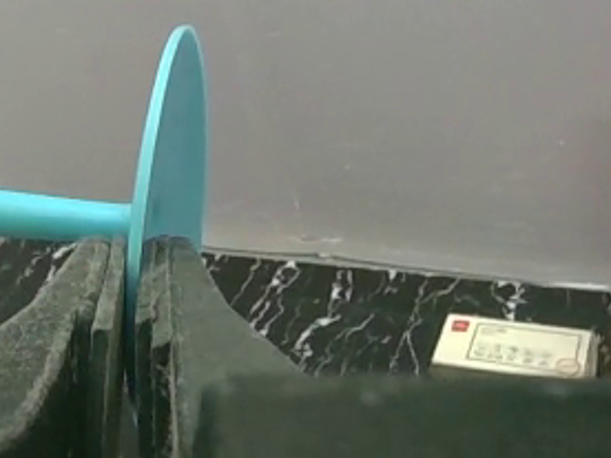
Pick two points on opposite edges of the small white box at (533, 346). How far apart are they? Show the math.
Actual size: about 11.2 cm
Endpoints: (439, 343), (594, 349)
Apparent size = sqrt((594 - 439)^2 + (349 - 343)^2) = 155 px
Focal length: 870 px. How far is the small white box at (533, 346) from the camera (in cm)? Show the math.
Distance from the camera = focal length * actual size / apparent size = 870 * 11.2 / 155 = 62.9 cm
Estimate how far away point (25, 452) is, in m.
0.06
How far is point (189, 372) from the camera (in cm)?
8.3
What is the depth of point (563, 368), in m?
0.64
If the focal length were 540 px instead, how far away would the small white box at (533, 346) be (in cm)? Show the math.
Distance from the camera = focal length * actual size / apparent size = 540 * 11.2 / 155 = 39.0 cm
